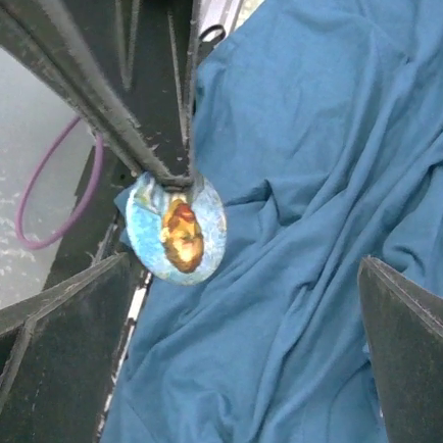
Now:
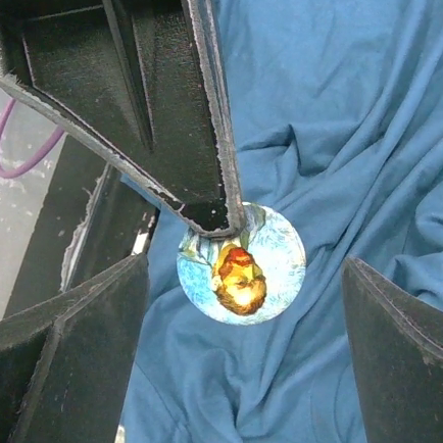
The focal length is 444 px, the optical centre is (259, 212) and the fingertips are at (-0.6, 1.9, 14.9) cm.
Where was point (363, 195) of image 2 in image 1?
[335, 235]
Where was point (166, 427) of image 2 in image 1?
out of view
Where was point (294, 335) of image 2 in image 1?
[283, 371]
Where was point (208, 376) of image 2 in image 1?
[203, 418]
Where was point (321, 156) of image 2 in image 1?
[296, 206]
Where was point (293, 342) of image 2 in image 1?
[282, 379]
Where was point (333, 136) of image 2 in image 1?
[305, 187]
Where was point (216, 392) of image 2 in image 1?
[211, 435]
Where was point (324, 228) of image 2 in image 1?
[303, 267]
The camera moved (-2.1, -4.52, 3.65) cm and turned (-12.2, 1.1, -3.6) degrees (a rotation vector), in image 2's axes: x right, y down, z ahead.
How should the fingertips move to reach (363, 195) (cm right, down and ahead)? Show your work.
Match in image 1: (335, 235)
Lens distortion: small
Corrected for the turn = (335, 235) rotated by (12.2, -1.1, 3.6) degrees = (328, 144)
Parallax in y = 144 - 195 = -51 px
Pixels from centre = 144 - 212 = -68 px
Depth = (focal length · move down - pixels from centre · move ahead) / parallax = (444 · (-4.52) - (-68) · 3.65) / (-51) = (-2006.88 - (-248.2)) / (-51) = -1758.68 / (-51) = 34.5 cm
Right of the camera = (x - centre x) · depth / focal length = (363 - 259) · 34.5 / 444 = 8.1 cm
Down from the camera = (y - centre y) · depth / focal length = (195 - 212) · 34.5 / 444 = -1.3 cm
From the fingertips = (right, down, depth) - fingertips = (8.1, -1.3, 34.5) - (-0.6, 1.9, 14.9) = (8.7, -3.2, 19.6) cm
Between the fingers? no
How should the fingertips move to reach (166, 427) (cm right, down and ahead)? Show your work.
Match in image 1: out of view, so can't triangulate
Depth by eye ≈ 35.0 cm
Right of the camera ≈ -7.3 cm
Down from the camera ≈ 17.1 cm
From the fingertips = (right, down, depth) - fingertips = (-7.3, 17.1, 35.0) - (-0.6, 1.9, 14.9) = (-6.7, 15.2, 20.1) cm
Between the fingers? no
